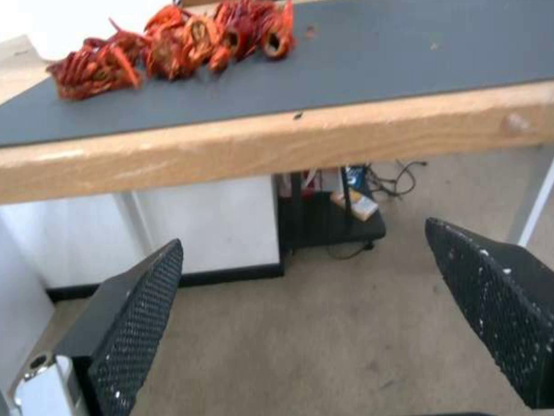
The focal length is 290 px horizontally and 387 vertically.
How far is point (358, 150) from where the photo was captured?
0.577ft

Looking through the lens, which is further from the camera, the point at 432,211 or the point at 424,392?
the point at 432,211

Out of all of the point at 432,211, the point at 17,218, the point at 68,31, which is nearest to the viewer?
the point at 68,31

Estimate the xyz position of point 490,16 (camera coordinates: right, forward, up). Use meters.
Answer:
(0.220, 0.301, 0.148)

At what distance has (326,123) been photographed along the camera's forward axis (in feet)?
0.563

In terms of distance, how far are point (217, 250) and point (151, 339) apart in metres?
1.087

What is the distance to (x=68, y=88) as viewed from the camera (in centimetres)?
24.2

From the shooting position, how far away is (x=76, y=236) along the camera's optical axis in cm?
109.5

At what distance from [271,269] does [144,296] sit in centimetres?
110.3

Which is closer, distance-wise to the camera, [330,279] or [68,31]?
[68,31]

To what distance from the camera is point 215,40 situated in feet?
0.934

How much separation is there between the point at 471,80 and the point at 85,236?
1.239 metres

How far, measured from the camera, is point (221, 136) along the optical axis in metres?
0.175

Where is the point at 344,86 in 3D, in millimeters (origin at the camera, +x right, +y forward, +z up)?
(48, 207, 63)

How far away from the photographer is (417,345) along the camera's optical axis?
926mm

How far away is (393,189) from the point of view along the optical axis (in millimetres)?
1504

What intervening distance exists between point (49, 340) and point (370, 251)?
50.22 inches

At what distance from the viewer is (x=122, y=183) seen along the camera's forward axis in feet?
0.609

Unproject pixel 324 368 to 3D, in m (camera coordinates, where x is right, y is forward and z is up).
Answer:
(0.151, 0.903, -0.374)

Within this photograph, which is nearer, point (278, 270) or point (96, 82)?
point (96, 82)

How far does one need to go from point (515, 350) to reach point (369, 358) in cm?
92.6

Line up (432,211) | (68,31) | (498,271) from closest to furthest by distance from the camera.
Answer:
1. (498,271)
2. (68,31)
3. (432,211)

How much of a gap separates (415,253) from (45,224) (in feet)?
4.699
